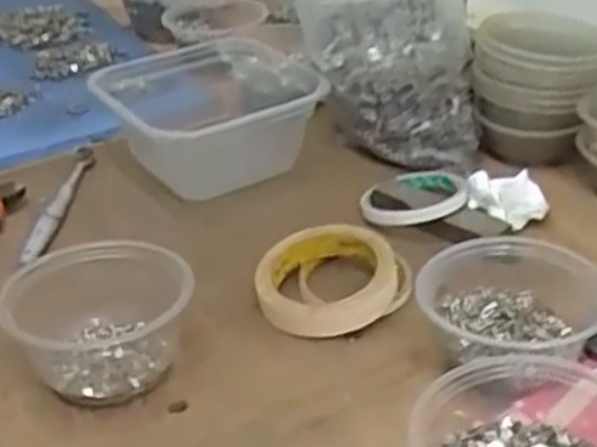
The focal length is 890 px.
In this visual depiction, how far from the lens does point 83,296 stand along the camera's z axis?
0.602 metres

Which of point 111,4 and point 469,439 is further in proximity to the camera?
point 111,4

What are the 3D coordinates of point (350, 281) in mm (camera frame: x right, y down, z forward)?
(38, 42, 640)

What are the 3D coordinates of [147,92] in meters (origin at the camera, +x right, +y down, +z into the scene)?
(-0.149, -0.130, 0.902)

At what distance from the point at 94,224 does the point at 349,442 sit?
32.2 centimetres

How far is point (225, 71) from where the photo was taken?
0.889 m

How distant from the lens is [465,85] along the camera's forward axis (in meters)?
0.777

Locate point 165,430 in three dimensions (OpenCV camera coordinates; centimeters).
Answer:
(-7.9, 12.4, 53.5)

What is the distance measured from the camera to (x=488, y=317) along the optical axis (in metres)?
0.559

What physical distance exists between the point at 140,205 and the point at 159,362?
21.4cm

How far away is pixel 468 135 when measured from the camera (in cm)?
78.3

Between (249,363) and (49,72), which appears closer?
(249,363)

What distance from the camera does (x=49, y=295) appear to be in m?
0.600

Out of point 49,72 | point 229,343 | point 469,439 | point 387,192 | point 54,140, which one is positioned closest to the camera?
point 469,439

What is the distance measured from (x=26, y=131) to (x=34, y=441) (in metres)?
0.411

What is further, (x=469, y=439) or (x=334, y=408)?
(x=334, y=408)

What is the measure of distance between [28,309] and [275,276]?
16.9cm

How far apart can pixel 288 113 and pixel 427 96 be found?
120 mm

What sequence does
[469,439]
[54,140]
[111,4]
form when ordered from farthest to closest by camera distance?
[111,4] > [54,140] > [469,439]

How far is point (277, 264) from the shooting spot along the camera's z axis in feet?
2.117

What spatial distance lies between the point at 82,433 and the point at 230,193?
28.7cm

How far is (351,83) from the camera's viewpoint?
767mm

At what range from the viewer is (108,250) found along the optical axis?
60.1 cm
